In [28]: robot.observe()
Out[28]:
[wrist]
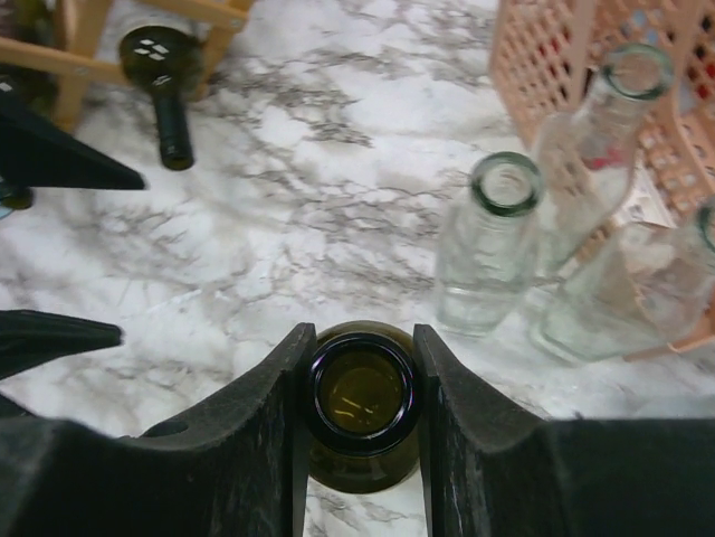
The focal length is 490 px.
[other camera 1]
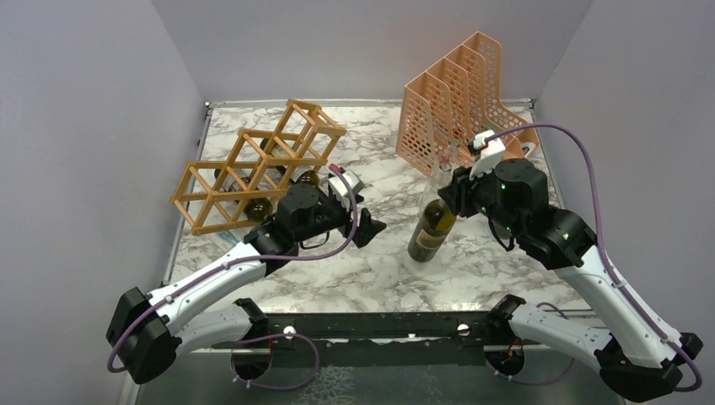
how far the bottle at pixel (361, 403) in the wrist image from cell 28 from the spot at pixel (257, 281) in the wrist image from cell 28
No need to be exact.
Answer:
37 cm
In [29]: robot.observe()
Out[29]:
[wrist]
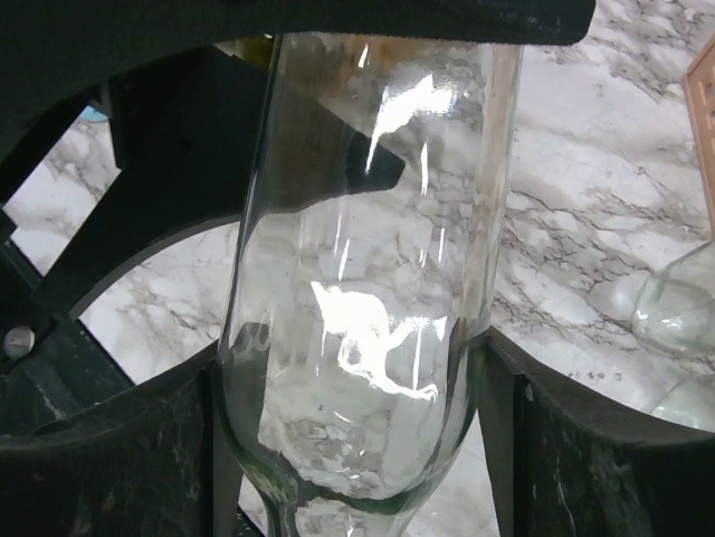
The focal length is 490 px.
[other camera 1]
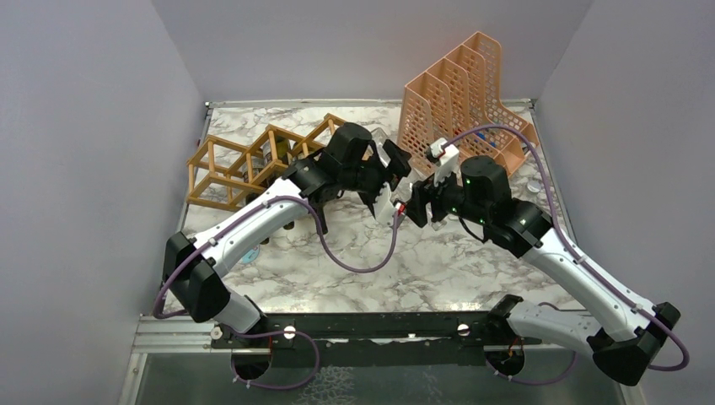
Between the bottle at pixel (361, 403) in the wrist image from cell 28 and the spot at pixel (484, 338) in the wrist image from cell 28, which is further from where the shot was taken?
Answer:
The spot at pixel (484, 338) in the wrist image from cell 28, I'd say.
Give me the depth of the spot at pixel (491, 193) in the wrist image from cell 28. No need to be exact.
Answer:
Somewhere near 19 cm.
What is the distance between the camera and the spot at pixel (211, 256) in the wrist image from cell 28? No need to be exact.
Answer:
I'd estimate 49 cm.
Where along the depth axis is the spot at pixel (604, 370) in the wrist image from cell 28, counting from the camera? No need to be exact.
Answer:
I'd say 40 cm.
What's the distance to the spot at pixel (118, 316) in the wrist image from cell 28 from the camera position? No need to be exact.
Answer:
The spot at pixel (118, 316) in the wrist image from cell 28 sits about 49 cm away.
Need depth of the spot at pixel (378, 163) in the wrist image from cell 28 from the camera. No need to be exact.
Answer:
That's 49 cm.
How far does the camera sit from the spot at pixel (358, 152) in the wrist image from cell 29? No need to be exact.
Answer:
11 cm, roughly.
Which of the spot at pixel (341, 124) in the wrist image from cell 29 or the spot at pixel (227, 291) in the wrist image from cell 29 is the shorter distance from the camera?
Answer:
the spot at pixel (341, 124) in the wrist image from cell 29
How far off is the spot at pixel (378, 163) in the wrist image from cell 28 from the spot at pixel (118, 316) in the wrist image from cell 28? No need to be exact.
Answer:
I'd say 30 cm.
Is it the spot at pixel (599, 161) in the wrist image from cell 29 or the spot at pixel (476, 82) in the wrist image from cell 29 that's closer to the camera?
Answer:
The spot at pixel (476, 82) in the wrist image from cell 29 is nearer the lens.
